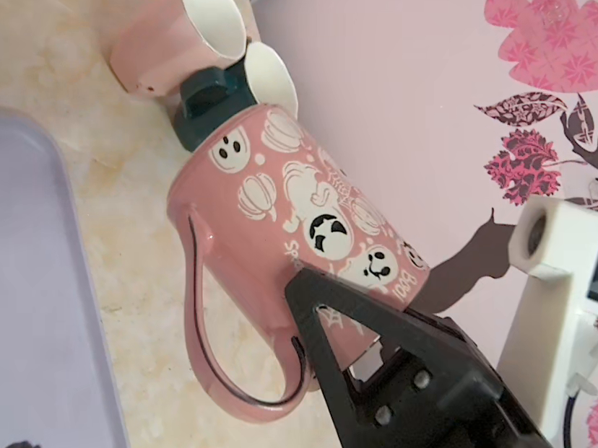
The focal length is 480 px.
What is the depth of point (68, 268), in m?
0.365
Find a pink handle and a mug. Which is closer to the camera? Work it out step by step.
Pink handle: pixel (242, 405), depth ≈ 20.0 cm
Mug: pixel (184, 32), depth ≈ 39.8 cm
Compare the depths: 20.0 < 39.8
Answer: pink handle
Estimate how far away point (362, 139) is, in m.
0.728
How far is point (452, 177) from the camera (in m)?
0.661
